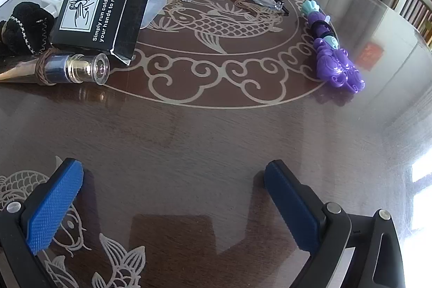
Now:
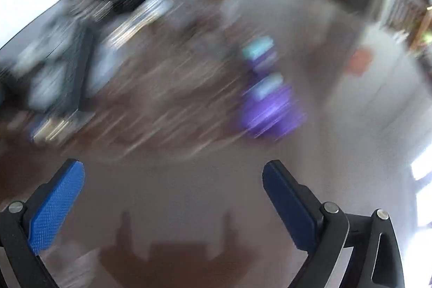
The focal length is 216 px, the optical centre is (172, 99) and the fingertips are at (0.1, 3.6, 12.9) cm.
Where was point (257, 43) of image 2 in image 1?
[310, 4]
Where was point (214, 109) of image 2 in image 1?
[281, 62]
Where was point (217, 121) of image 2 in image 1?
[285, 75]
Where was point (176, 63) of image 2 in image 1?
[227, 12]
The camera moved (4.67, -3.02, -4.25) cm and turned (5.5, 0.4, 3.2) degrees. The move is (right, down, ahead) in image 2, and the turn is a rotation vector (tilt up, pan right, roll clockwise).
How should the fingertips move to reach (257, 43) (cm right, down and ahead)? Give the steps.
Match in image 1: (310, 4)
Lens distortion: too large to triangulate
Depth by eye ≈ 25.4 cm
Right of the camera ≈ 10.9 cm
Down from the camera ≈ -7.1 cm
From the fingertips = (right, down, depth) - fingertips = (10.9, -7.1, 25.4) - (0.1, 3.6, 12.9) = (10.8, -10.7, 12.5) cm
Is that point where the fingertips would close? no
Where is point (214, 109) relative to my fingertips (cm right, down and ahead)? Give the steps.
Match in image 1: (281, 62)
Lens distortion: too large to triangulate
Depth by eye ≈ 21.0 cm
Right of the camera = (x - centre x) × depth / focal length = (214 - 172) × 21.0 / 216 = 4.1 cm
Down from the camera = (y - centre y) × depth / focal length = (109 - 99) × 21.0 / 216 = 1.0 cm
From the fingertips = (right, down, depth) - fingertips = (4.1, 1.0, 21.0) - (0.1, 3.6, 12.9) = (4.0, -2.6, 8.1) cm
Is that point where the fingertips would close? no
